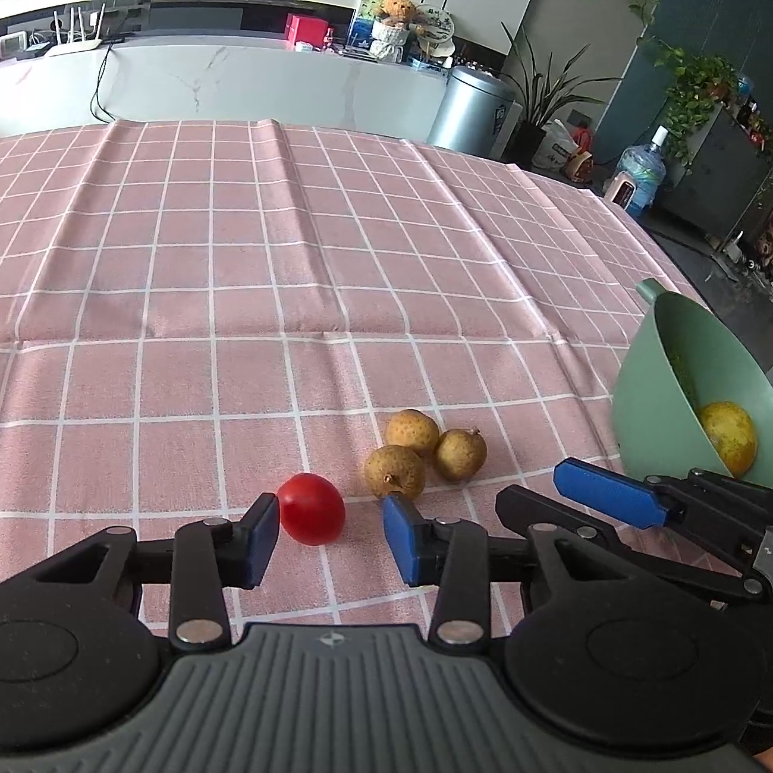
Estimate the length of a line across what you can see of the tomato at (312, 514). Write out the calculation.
Actual size ≈ 3.0 cm
Edge pixels: (306, 473), (317, 545)
Apparent size = sqrt((317 - 306)^2 + (545 - 473)^2) = 73 px
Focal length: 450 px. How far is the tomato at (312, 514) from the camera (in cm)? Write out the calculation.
Distance from the camera = focal length * actual size / apparent size = 450 * 3.0 / 73 = 18.5 cm
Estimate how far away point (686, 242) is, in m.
2.113
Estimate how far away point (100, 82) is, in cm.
108.1
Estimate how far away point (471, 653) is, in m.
0.056
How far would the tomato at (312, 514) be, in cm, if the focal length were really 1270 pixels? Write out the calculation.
Distance from the camera = focal length * actual size / apparent size = 1270 * 3.0 / 73 = 52.2 cm
